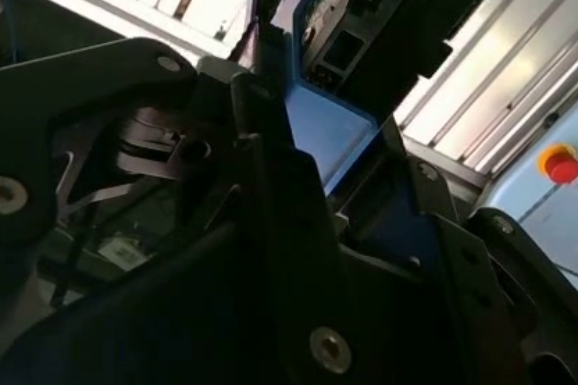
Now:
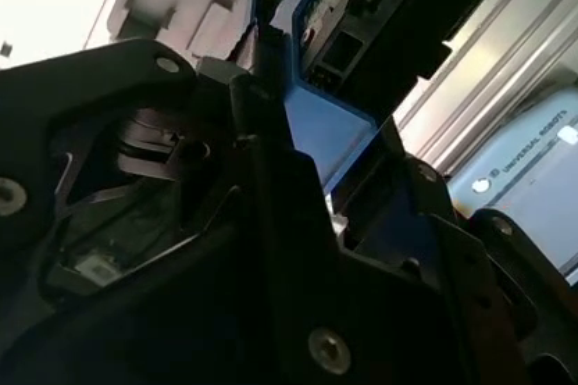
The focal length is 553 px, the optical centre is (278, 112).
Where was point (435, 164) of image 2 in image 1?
[538, 105]
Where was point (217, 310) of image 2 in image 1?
on the gripper
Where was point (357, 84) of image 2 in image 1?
moved
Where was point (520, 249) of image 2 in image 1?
on the gripper
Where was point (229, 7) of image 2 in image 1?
out of view
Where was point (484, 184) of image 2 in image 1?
out of view
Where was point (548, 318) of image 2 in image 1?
on the gripper
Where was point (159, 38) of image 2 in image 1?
out of view
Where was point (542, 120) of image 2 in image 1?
out of view
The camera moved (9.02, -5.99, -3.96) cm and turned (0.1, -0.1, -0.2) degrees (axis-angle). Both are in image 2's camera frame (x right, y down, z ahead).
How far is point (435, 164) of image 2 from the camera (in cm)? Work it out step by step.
Same point in image 1: (538, 105)
Lens distortion: small
With the camera's turn undone = (538, 105) rotated by (-0.1, 0.1, 0.2) degrees = (539, 107)
Shift in x = 539 − 435 = 104 px
Pixels from centre = 539 − 278 = 261 px
Depth = (focal length × move right − pixels from centre × move ahead) / shift = (553 × 9.02 − 261 × (-3.96)) / 104 = (4988.06 − (-1033.56)) / 104 = 6021.62 / 104 = 57.9 cm
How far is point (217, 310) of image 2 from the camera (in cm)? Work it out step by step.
Same point in image 1: it moves with the camera, so can't triangulate
Depth ≈ 7.2 cm
